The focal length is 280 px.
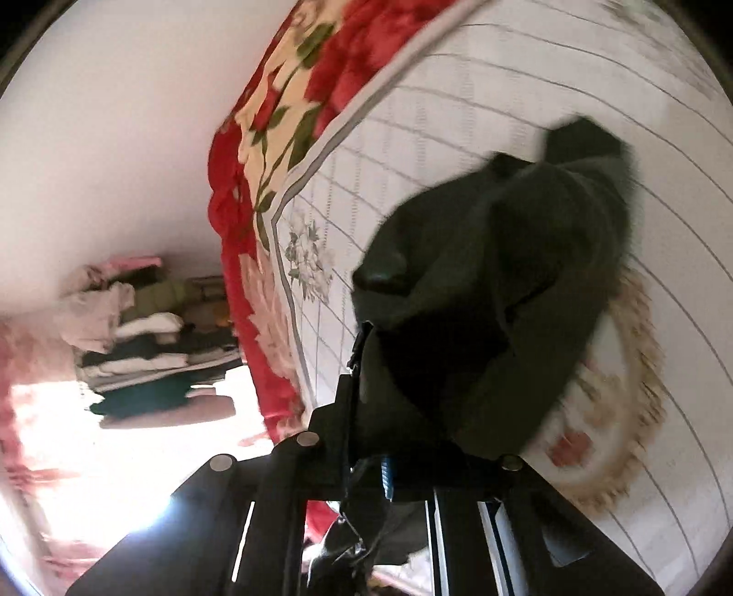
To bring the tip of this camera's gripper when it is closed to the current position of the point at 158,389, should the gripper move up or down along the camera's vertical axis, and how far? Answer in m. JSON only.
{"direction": "down", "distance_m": 0.403}

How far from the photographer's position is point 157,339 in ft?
3.867

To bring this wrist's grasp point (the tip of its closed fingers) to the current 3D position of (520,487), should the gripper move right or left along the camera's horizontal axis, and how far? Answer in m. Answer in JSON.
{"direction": "right", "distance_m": 0.038}

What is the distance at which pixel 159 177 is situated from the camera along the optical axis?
832mm

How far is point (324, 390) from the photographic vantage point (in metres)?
0.372

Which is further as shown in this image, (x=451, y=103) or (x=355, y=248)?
(x=355, y=248)

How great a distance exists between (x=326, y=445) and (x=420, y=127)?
24.0 cm

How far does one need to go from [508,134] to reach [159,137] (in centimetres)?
109.1

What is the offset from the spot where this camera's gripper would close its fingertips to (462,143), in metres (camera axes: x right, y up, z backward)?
(0.074, 0.163, -0.050)

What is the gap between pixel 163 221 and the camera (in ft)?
3.597

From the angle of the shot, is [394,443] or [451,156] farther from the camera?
[451,156]

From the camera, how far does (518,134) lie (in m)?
0.146

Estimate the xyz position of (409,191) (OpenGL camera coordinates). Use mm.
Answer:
(38, 98, -221)

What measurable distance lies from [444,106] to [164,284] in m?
1.551

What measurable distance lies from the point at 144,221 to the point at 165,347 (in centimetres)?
65.9

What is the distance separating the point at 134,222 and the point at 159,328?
56.9 cm

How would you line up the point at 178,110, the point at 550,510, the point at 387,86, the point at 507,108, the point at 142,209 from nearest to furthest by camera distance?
the point at 550,510, the point at 507,108, the point at 387,86, the point at 178,110, the point at 142,209

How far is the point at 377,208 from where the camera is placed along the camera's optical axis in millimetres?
250

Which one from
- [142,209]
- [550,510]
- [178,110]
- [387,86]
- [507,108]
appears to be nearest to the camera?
[550,510]

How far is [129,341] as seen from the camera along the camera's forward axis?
1.090 meters

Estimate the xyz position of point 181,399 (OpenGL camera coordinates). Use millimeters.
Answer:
(-989, -493, -1214)

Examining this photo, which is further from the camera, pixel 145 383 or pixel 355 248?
pixel 145 383

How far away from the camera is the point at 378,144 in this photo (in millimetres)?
235

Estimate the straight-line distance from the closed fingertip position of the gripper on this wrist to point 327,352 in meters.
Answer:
0.224

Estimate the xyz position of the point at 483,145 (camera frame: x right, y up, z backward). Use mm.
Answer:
(88, 120, -168)

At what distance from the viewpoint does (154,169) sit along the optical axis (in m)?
0.778

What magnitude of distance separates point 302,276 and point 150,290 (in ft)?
4.285
